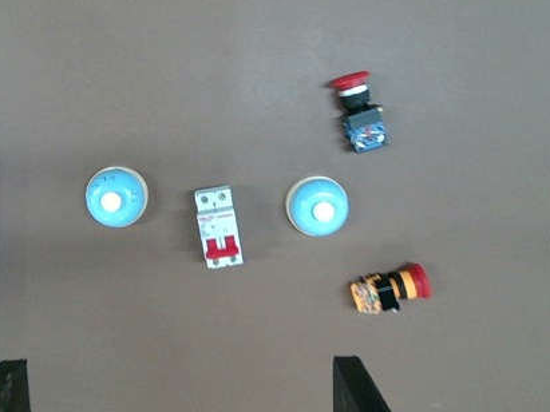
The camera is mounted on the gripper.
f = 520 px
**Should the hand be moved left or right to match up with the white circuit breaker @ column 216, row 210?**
Going by the photo, right.

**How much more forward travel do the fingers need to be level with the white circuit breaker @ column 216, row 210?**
337 mm ahead.

